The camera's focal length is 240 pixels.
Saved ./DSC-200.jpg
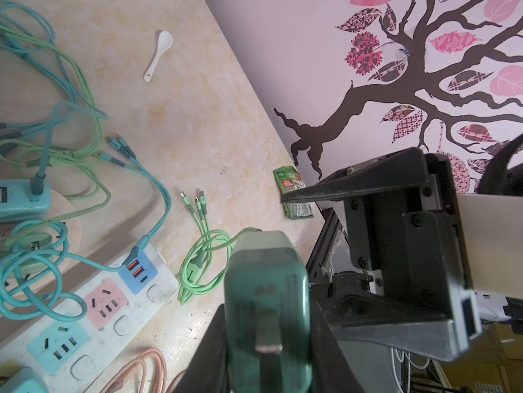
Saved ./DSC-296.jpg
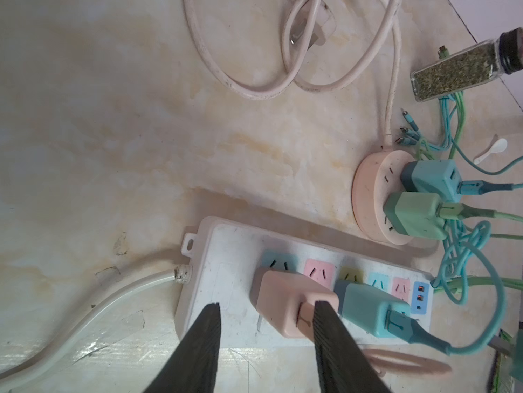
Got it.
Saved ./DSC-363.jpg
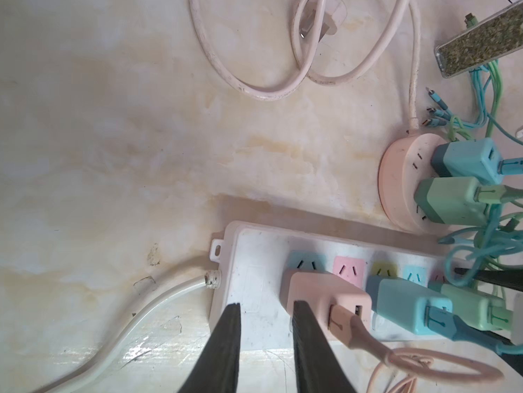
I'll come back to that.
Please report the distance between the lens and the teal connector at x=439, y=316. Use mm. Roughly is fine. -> 160
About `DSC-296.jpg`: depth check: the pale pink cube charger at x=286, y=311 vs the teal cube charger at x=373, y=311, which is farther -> teal cube charger
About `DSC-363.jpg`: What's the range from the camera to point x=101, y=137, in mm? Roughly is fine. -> 155
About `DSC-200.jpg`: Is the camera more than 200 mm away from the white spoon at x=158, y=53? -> Yep
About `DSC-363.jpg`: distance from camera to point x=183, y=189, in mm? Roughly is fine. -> 176
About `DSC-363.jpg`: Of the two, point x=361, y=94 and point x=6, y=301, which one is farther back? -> point x=361, y=94
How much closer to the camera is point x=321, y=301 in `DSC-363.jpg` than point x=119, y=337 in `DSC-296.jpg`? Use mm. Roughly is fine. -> 29
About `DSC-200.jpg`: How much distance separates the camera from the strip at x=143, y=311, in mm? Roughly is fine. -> 282
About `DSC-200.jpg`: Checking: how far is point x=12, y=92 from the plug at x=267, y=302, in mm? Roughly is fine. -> 378
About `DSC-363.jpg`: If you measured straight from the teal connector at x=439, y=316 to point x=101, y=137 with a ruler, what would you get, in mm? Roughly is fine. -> 252
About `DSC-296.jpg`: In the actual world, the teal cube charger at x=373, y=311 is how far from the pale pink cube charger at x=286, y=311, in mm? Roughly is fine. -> 85
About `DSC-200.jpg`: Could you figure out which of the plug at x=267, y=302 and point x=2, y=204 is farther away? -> point x=2, y=204
